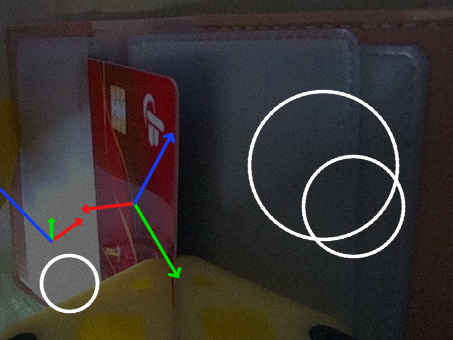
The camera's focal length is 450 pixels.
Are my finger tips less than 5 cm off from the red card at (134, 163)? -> Yes
